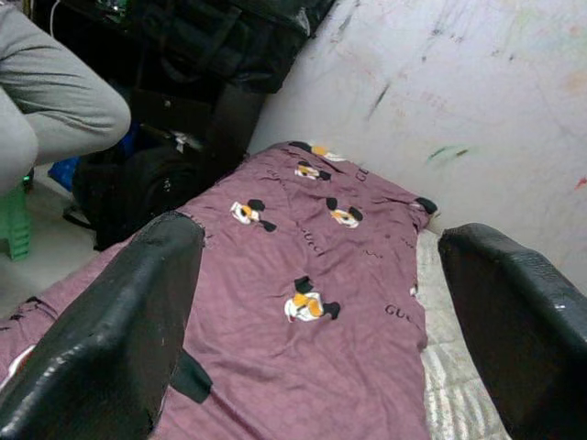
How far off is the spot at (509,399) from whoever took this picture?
Around 7.3 cm.
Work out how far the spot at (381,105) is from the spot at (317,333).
My estimate is 91.5 cm.
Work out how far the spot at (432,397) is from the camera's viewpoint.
The spot at (432,397) sits about 66.3 cm away.
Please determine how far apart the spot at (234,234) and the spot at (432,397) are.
About 50.6 cm, straight-line.
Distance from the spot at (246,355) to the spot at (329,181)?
Around 77.4 cm, point to point.
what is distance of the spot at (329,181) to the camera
It's roughly 123.7 cm from the lens.
